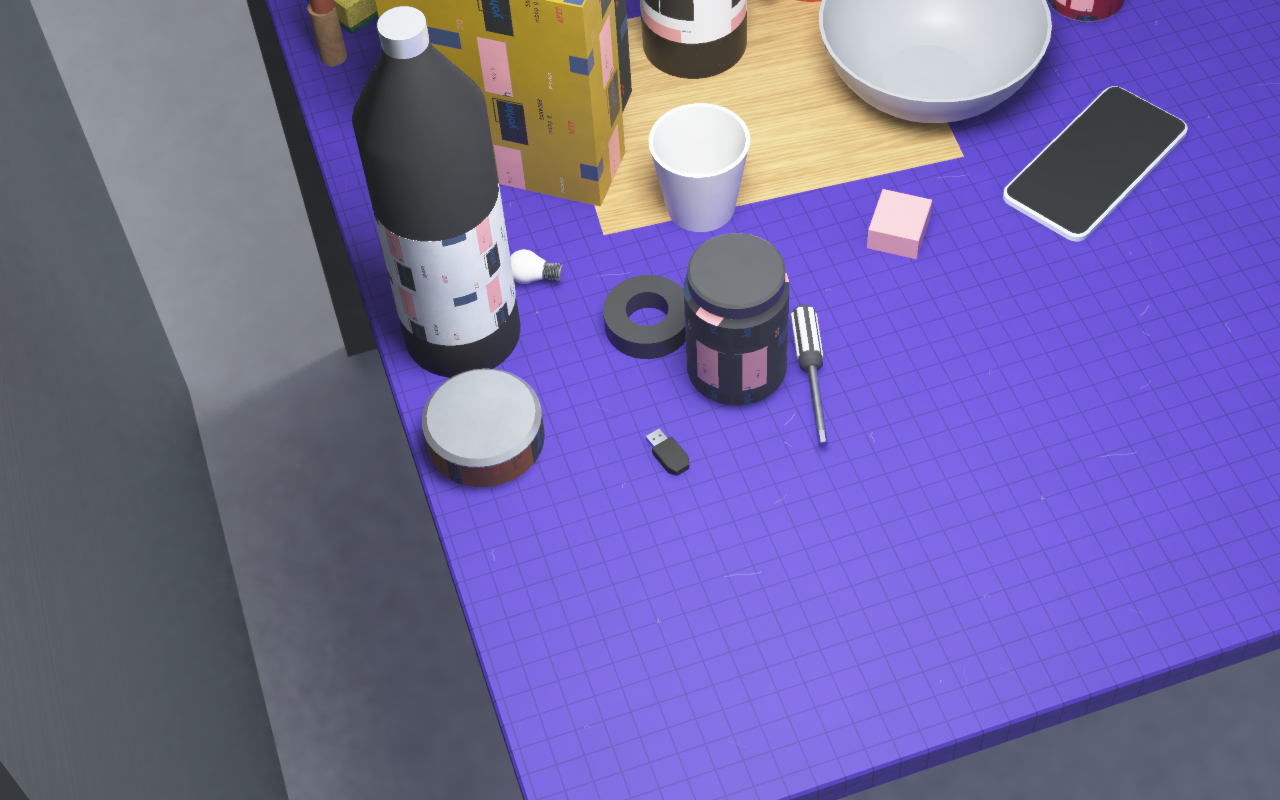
Which is farther from the spot the photo was taken from, the block at pixel x=899, y=224 or the bottle at pixel x=436, y=202?
Answer: The block
Tell me the width of the block at pixel x=899, y=224 in the real world. (in m)
Answer: 0.04 meters
Pick the nearer of the cylinder at pixel x=328, y=37 and the can at pixel x=483, y=428.
Answer: The can
Tell me how wide the can at pixel x=483, y=428 is. (in m)
Answer: 0.08 meters
